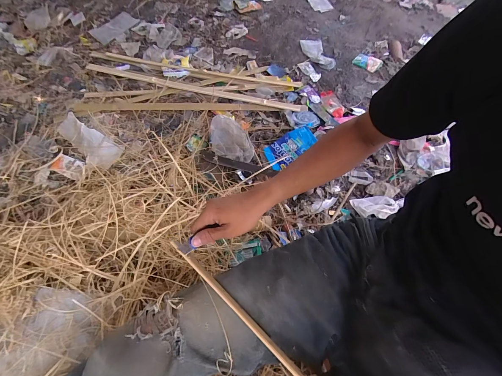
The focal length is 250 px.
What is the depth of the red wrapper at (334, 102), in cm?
103.9
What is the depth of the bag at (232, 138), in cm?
87.6
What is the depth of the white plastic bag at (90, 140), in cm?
84.6
